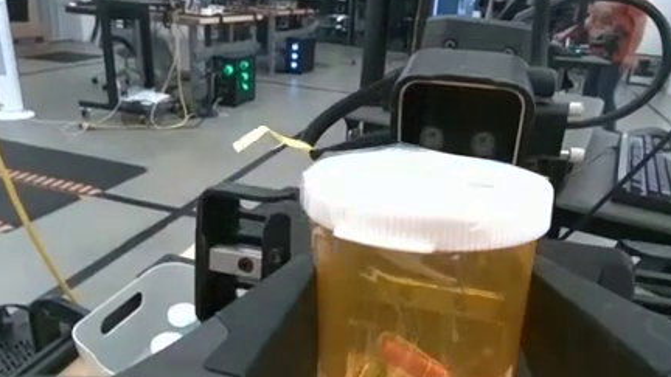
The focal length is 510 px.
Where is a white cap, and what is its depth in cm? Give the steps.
Location: (409, 199)
Edge pixels: (303, 181), (549, 222)
Apparent size = √((549 - 303)² + (222 - 181)²) = 249 px
Actual size ≈ 4.3 cm
Distance from the camera = focal length · actual size / apparent size = 510 · 4.3 / 249 = 8.8 cm
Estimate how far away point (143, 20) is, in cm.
399.4
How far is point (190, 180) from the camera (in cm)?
302.9
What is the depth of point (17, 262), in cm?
210.6
